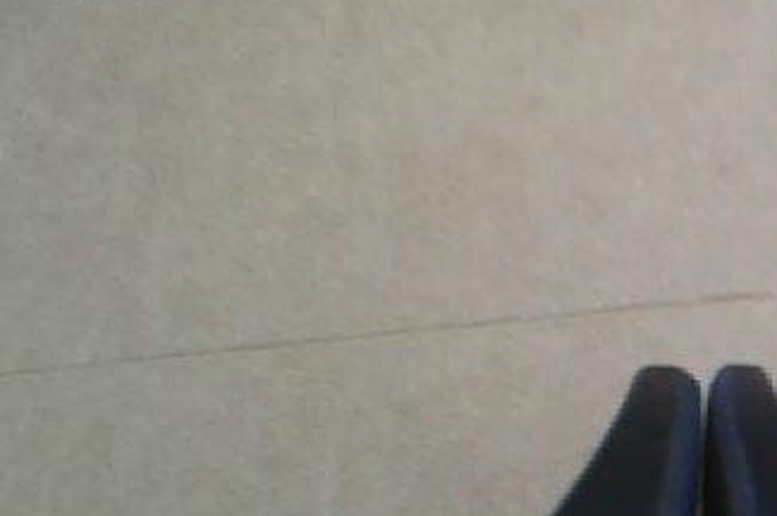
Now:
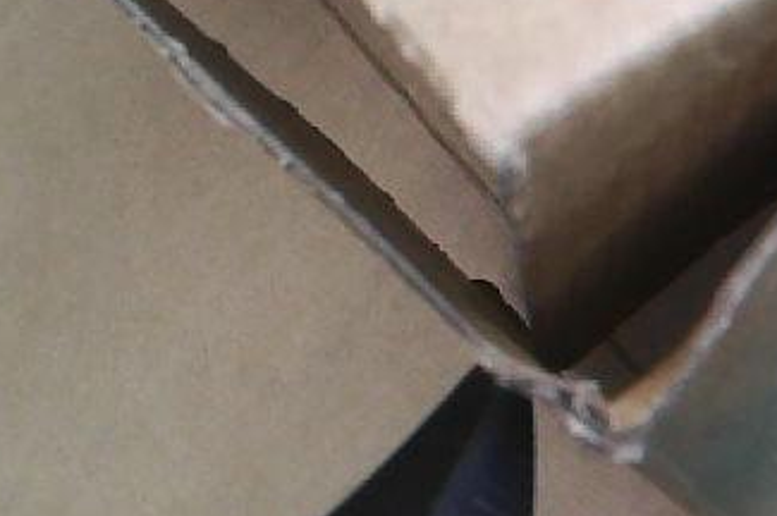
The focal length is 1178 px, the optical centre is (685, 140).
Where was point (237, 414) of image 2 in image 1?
out of view
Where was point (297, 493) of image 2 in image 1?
out of view
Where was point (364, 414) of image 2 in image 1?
out of view
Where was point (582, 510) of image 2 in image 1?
out of view
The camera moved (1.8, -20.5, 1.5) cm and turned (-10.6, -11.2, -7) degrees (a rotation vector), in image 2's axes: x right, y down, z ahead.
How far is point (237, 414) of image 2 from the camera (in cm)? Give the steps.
Match in image 1: out of view, so can't triangulate
Depth by eye: about 30.9 cm
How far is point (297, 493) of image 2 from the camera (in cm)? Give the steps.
Match in image 1: out of view, so can't triangulate
Depth by eye: about 29.8 cm
